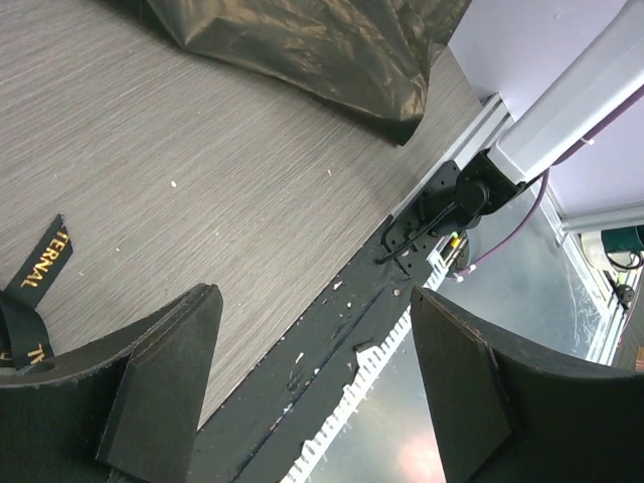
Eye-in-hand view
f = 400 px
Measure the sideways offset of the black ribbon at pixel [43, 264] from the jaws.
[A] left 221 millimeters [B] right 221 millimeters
A
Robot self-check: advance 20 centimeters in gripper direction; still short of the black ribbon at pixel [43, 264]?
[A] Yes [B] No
B
